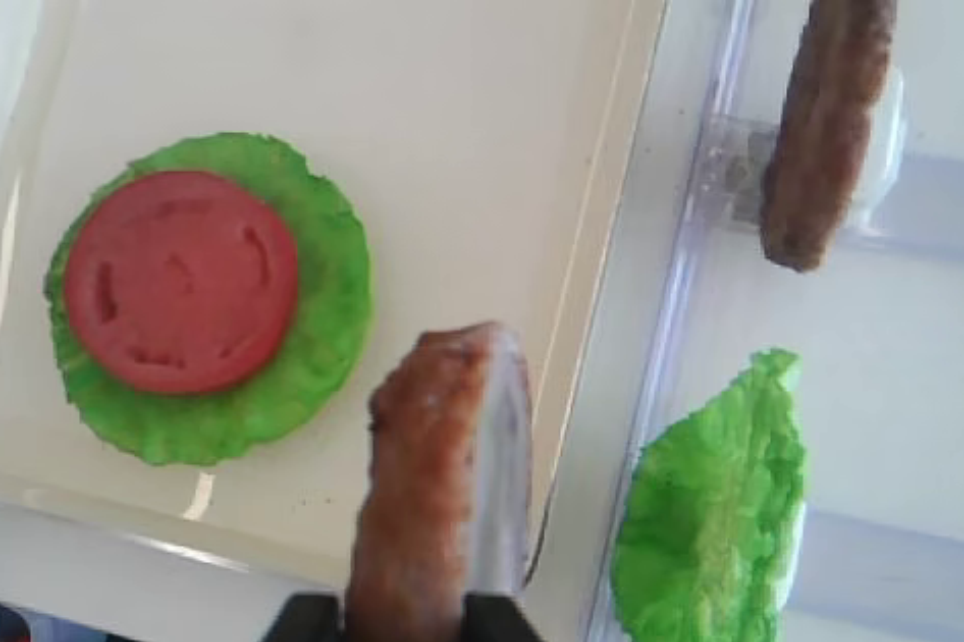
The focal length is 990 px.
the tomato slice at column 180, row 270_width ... 8.4 centimeters
